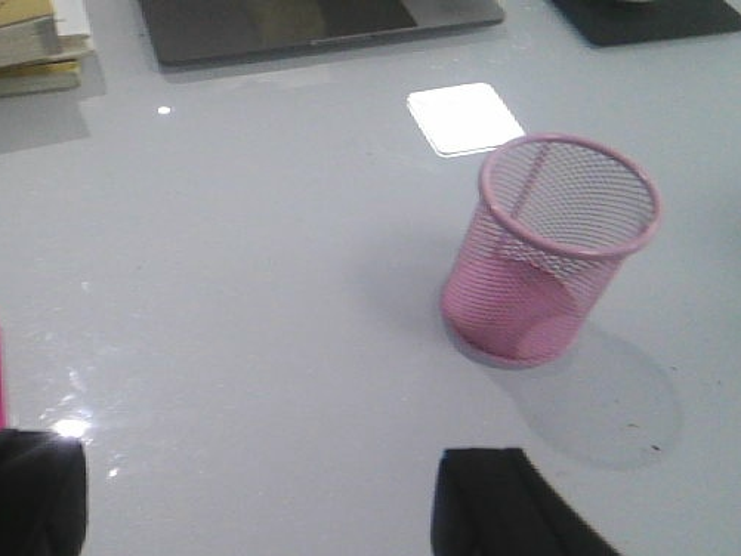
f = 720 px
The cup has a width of 7.8 centimetres.
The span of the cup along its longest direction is 12.4 centimetres.
